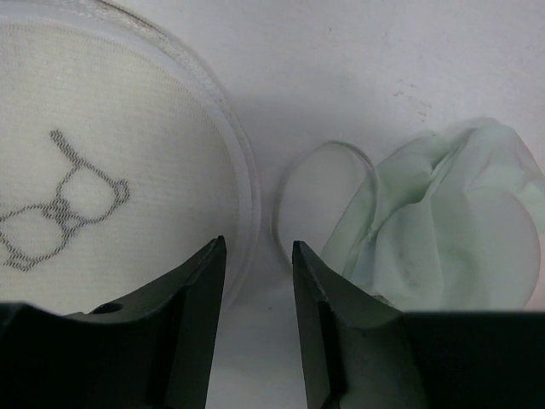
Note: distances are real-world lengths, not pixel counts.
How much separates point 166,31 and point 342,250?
138 mm

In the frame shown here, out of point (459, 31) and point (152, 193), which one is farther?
point (459, 31)

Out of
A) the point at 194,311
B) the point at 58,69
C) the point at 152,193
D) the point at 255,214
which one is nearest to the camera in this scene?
the point at 194,311

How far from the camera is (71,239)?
138 millimetres

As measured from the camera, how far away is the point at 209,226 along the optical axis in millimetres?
158

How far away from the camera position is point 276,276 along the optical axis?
0.178 m

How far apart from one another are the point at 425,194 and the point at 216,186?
10.2 cm

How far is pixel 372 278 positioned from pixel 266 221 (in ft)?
0.202

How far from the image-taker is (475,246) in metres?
0.153

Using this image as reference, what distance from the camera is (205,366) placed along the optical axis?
0.110 meters

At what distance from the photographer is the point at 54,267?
0.138 meters

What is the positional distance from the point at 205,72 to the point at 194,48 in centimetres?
1.0

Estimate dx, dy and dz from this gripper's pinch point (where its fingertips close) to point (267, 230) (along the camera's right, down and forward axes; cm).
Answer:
(0.4, -0.6, 2.0)

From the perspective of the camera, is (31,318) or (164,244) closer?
(31,318)

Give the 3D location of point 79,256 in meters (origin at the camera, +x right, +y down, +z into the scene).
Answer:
(-0.082, 0.021, 0.141)

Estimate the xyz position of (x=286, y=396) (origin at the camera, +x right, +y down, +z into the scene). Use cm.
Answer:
(0.9, 11.5, 20.1)

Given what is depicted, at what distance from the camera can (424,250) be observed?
15.6 cm

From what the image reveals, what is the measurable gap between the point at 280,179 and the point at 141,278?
0.080 m

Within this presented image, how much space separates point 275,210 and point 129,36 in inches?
3.83

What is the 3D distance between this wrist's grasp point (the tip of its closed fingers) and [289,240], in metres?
0.030

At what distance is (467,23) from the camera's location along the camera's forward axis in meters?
0.180

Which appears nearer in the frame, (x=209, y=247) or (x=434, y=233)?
(x=209, y=247)

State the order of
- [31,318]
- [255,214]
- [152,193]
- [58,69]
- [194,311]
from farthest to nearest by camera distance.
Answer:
[255,214]
[152,193]
[58,69]
[194,311]
[31,318]

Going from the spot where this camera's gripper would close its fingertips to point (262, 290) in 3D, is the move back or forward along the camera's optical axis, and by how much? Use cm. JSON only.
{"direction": "forward", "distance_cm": 2.8}

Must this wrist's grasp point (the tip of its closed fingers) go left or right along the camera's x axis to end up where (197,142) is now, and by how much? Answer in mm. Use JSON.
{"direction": "left", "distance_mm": 27}

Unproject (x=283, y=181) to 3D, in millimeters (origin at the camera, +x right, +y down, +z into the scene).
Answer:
(6, -13, 166)

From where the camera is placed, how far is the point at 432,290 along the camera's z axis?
154 millimetres
